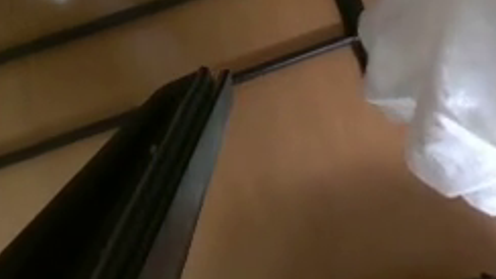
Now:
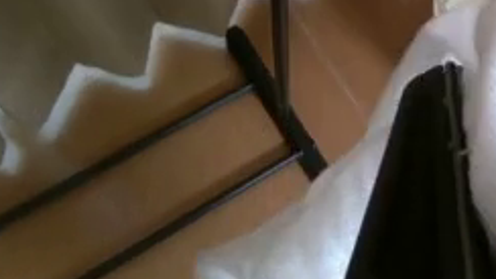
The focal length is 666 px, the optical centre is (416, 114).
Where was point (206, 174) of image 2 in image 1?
[255, 39]
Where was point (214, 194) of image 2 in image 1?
[260, 62]
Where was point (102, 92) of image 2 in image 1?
out of view
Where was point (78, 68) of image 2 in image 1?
out of view
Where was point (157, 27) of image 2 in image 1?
out of view
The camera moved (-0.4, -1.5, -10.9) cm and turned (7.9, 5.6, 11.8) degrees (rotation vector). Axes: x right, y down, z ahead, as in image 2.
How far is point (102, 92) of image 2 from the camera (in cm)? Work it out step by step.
In image 1: out of view, so can't triangulate
Depth by eye ~ 125.1 cm
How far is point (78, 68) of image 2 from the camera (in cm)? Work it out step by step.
In image 1: out of view, so can't triangulate
Depth by eye ~ 125.0 cm
